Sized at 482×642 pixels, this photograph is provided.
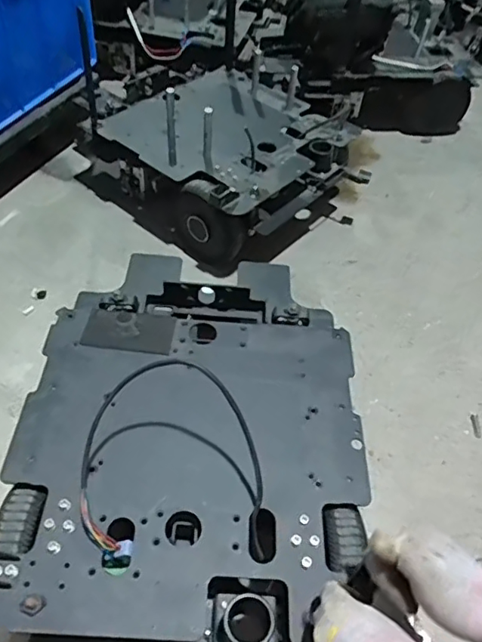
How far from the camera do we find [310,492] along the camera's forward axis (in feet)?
2.045

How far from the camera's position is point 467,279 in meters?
1.080

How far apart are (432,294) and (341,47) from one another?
588 mm

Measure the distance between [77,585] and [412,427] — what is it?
566 millimetres

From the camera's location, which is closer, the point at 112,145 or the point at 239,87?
the point at 112,145

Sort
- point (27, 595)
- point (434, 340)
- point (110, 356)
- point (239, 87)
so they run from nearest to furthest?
1. point (27, 595)
2. point (110, 356)
3. point (434, 340)
4. point (239, 87)

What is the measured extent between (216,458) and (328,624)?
9.07 inches

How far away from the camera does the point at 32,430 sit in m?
0.638

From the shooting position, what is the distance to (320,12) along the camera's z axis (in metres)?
1.148

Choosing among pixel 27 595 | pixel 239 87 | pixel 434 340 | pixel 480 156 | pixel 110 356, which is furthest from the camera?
pixel 480 156

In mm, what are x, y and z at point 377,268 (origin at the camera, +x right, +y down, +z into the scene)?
(281, -108, 1107)

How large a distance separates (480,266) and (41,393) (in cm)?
89.1

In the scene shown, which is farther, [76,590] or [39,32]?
[39,32]

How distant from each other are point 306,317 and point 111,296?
0.288 metres

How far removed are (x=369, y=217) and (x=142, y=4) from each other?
2.665 ft

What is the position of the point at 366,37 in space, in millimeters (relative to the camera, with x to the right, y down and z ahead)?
(265, -601, 1138)

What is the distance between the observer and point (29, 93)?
114.0cm

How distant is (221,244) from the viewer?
1016mm

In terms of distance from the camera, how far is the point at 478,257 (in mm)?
1136

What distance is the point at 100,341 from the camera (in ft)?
2.423

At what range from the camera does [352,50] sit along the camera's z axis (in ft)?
3.865

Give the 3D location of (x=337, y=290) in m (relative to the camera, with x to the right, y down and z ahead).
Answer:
(0.189, -0.060, 1.055)

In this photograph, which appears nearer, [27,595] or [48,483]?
[27,595]
